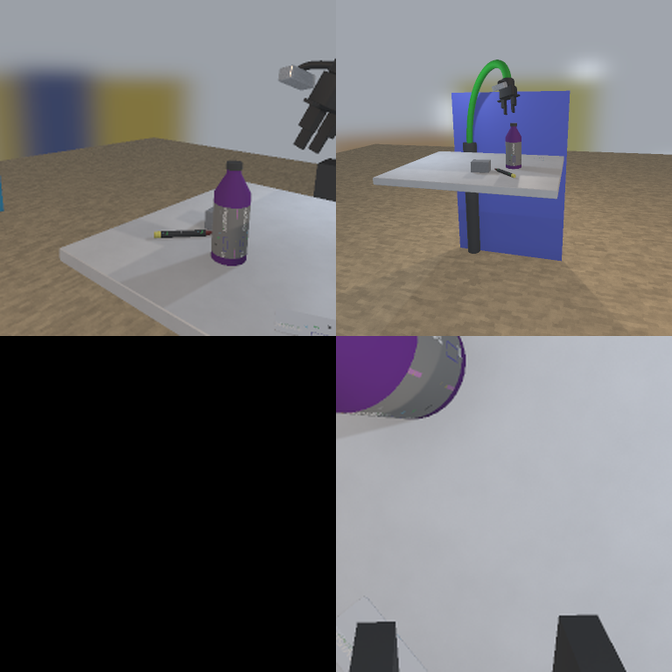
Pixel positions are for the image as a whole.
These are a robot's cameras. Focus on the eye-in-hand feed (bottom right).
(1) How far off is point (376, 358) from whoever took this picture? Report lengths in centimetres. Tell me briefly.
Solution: The camera is separated from point (376, 358) by 19cm.
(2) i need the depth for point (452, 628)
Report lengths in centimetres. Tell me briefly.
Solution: Measured from the camera, point (452, 628) is 35cm away.
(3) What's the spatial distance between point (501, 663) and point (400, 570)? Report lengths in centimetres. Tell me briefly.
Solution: The 3D distance between point (501, 663) and point (400, 570) comes to 10cm.
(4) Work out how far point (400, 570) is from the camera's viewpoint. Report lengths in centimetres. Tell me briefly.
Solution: The camera sees point (400, 570) at a depth of 35cm.
